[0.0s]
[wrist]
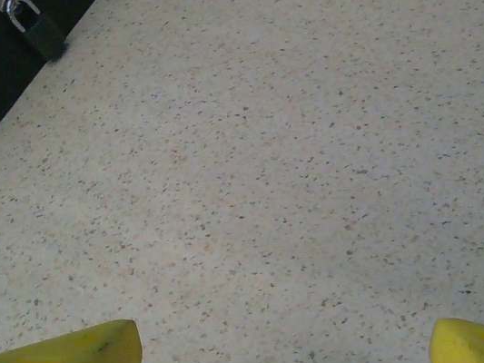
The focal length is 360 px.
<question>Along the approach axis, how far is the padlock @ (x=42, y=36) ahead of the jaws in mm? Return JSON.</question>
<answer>{"estimate_mm": 284}</answer>
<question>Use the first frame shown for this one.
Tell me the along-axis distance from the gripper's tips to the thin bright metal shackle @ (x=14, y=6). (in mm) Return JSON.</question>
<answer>{"estimate_mm": 269}</answer>
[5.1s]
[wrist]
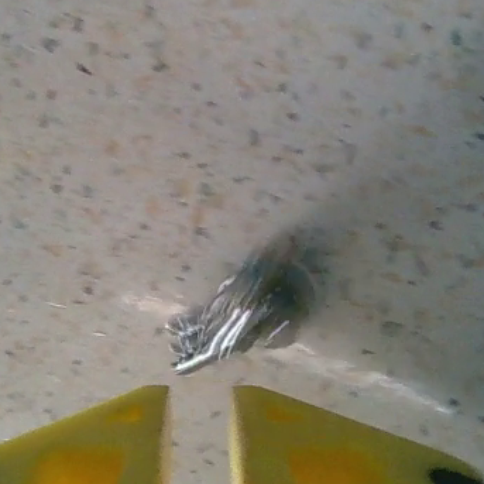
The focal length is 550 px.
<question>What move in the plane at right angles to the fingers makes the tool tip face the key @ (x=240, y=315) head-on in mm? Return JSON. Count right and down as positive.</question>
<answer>{"right_mm": 8, "down_mm": -2}</answer>
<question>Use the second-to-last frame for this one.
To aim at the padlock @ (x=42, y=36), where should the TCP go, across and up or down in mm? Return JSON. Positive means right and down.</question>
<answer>{"right_mm": -217, "down_mm": -68}</answer>
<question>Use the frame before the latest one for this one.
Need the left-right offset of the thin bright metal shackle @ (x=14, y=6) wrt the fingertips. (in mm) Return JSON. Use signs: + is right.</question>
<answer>{"right_mm": -224}</answer>
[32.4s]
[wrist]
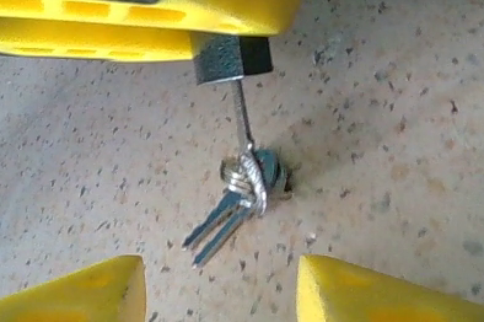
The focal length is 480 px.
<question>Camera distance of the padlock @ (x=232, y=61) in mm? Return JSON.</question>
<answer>{"estimate_mm": 97}</answer>
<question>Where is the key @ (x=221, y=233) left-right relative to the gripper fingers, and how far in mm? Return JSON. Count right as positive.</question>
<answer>{"right_mm": 1}</answer>
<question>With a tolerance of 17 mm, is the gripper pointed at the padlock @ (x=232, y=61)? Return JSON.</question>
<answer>{"estimate": false}</answer>
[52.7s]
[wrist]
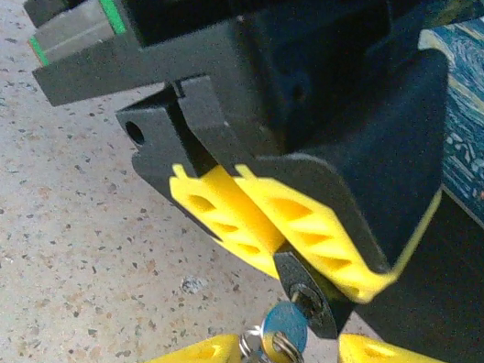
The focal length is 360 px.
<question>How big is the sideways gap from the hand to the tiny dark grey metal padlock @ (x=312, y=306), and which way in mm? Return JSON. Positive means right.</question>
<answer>{"right_mm": 6}</answer>
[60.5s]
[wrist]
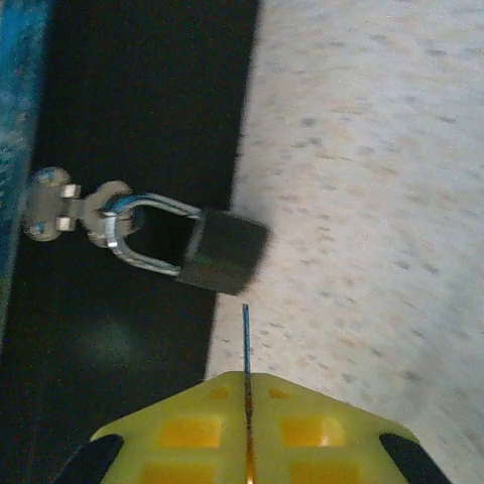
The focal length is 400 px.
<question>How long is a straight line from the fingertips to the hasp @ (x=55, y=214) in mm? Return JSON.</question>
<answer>{"estimate_mm": 80}</answer>
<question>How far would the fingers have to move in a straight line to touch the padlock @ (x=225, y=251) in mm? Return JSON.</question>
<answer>{"estimate_mm": 66}</answer>
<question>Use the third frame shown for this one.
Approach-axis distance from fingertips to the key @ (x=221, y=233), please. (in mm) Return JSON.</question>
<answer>{"estimate_mm": 40}</answer>
